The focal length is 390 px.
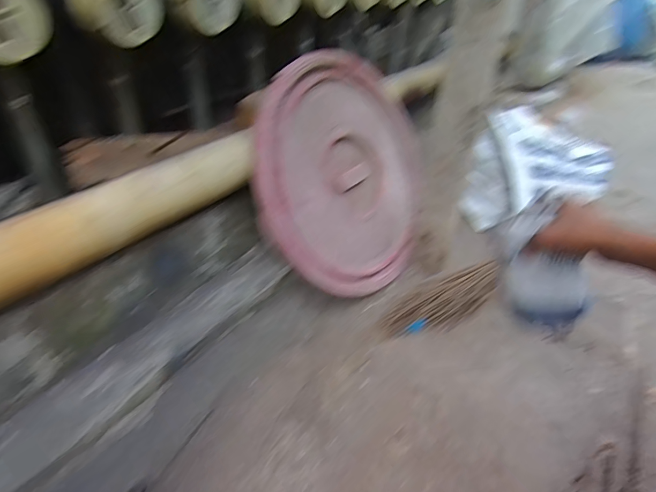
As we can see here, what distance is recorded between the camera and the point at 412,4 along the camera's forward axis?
1109mm

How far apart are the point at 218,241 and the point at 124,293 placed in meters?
0.169

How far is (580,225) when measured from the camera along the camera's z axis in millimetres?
465

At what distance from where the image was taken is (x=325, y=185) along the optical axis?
0.732 m

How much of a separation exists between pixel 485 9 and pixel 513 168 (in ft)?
1.495

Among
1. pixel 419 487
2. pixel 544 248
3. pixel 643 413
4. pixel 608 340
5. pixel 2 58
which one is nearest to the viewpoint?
pixel 2 58

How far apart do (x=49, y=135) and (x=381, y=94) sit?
627mm

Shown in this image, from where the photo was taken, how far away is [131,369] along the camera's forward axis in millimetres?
532

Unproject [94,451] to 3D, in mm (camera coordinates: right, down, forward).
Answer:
(-289, 254, 488)

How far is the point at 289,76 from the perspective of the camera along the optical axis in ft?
2.173

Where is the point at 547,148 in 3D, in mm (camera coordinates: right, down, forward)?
(580, -258, 1039)

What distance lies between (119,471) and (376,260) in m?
0.536

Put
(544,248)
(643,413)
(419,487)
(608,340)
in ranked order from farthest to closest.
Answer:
(608,340) > (643,413) > (419,487) > (544,248)

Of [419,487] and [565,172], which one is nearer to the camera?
[419,487]

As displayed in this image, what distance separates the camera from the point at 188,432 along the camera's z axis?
1.802 ft

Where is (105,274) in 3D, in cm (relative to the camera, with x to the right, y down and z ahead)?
(-29.2, 3.8, 51.5)

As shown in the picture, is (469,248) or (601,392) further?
(469,248)

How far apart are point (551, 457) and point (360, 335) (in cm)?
33.9

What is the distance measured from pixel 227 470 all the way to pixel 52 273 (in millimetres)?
339

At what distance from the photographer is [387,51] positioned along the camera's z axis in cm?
119.5

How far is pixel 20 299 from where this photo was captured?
43.1 centimetres

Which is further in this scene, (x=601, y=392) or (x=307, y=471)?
(x=601, y=392)

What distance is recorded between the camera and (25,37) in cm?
39.8
